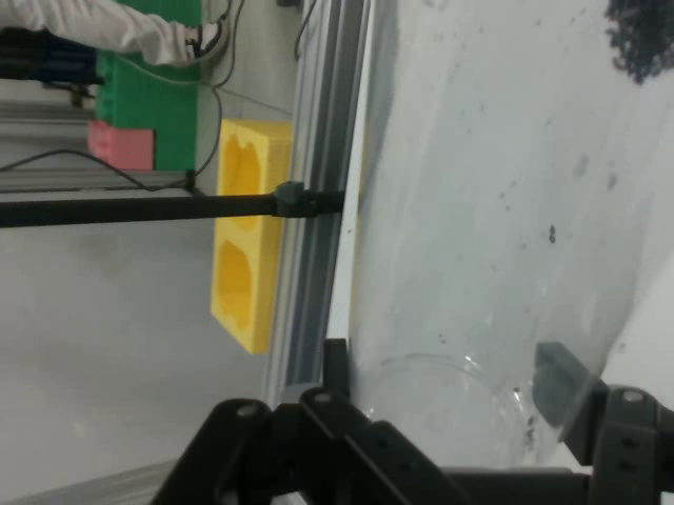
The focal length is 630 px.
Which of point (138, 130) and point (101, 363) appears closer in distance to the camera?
point (101, 363)

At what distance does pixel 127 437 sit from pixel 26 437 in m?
0.149

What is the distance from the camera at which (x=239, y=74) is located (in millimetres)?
2104

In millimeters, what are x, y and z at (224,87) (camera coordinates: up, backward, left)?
(573, -2215, 388)

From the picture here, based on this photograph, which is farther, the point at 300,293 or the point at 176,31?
the point at 176,31

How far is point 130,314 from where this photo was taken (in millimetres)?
1394

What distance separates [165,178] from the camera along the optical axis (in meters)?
2.440

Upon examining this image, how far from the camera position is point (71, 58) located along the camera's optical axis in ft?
8.694

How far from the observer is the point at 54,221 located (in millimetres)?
547

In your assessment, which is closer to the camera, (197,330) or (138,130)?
(197,330)

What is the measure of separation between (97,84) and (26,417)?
63.94 inches

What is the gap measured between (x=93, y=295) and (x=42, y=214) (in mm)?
966

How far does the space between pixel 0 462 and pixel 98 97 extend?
1642 mm

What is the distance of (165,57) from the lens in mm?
2012

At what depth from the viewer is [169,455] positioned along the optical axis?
973 millimetres

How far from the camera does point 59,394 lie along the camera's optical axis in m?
1.101

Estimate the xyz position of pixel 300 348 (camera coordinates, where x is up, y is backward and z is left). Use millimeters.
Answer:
(-124, -821, 47)

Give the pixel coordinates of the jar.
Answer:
[463, 411]
